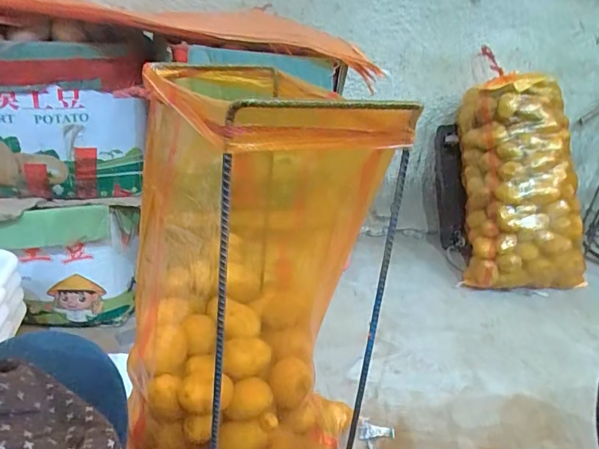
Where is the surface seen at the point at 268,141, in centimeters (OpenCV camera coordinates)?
(-2.5, -6.7, 35.8)

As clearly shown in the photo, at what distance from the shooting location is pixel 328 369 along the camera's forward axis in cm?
103.4

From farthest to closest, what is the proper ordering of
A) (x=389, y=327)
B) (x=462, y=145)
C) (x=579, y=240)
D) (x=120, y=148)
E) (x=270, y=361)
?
1. (x=462, y=145)
2. (x=579, y=240)
3. (x=389, y=327)
4. (x=120, y=148)
5. (x=270, y=361)

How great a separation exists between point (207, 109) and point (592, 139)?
6.233ft

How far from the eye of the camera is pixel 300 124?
0.369 m

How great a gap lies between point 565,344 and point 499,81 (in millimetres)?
830

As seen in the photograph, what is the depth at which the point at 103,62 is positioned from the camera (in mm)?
712

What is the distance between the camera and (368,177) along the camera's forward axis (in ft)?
3.035

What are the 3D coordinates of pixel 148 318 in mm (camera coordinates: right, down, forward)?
(-209, 131, 602)

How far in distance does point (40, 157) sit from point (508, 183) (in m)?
1.224

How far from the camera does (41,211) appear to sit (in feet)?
2.726

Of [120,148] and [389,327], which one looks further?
[389,327]

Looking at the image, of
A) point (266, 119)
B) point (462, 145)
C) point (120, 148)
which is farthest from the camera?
point (462, 145)

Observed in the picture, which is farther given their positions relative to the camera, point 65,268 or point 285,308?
point 65,268

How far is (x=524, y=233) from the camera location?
135.9 centimetres

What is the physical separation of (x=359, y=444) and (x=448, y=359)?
38.4 cm

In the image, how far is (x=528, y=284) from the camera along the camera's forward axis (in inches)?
56.71

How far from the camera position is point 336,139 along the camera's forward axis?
0.391 metres

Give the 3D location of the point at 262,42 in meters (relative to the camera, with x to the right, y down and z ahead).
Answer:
(-0.064, -0.313, 0.764)

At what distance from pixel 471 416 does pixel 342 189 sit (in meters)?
0.544

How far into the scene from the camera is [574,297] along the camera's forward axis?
1.450 m

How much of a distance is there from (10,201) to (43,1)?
37.3 cm
